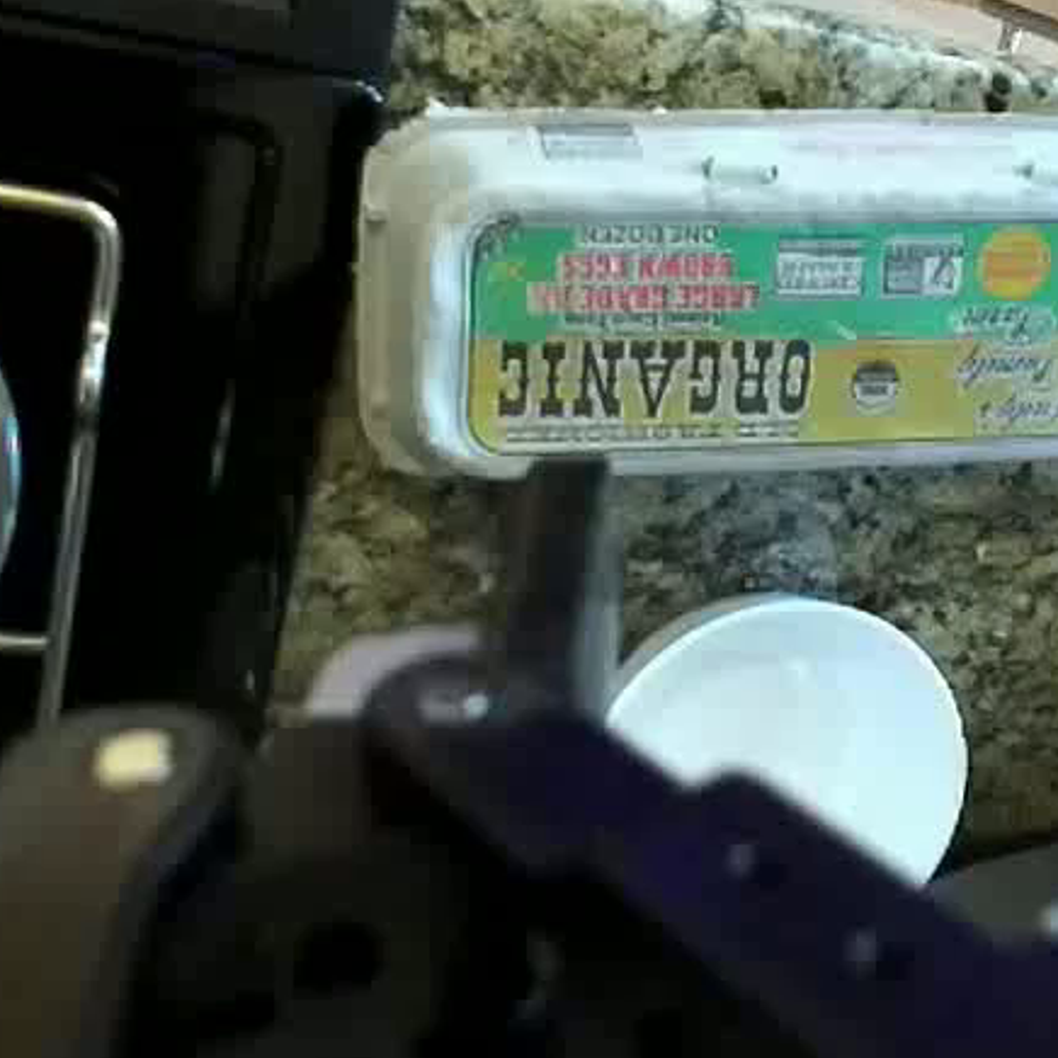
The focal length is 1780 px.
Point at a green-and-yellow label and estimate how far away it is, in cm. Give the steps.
Pixel: (670, 336)
Edge pixels: (875, 230), (876, 443)
Size in the image = √((876 − 875)² + (443 − 230)²) = 213 px
True size ≈ 6.4 cm
Depth = focal length × true size ÷ size in the image = 1780 × 6.4 ÷ 213 = 53.5 cm
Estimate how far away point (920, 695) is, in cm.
57.4
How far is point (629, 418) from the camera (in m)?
0.501
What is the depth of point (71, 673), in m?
0.531
